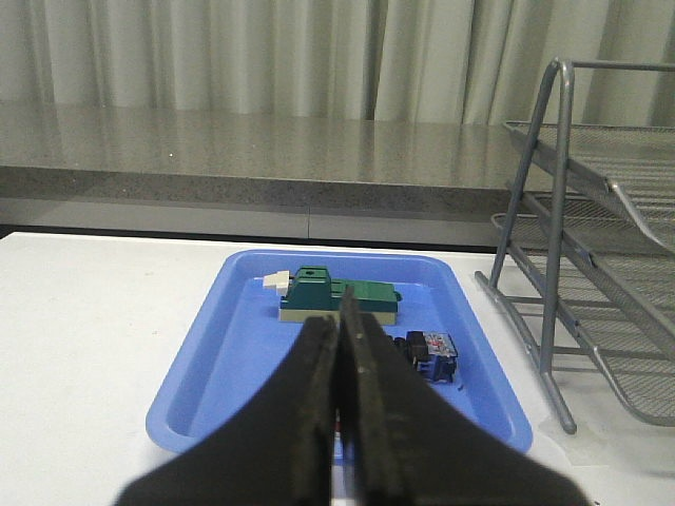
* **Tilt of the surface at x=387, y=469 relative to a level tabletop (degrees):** 68
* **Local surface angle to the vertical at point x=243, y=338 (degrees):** 89
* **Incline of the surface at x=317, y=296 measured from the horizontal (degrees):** 88
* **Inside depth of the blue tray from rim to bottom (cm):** 3.0
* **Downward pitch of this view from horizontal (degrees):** 23
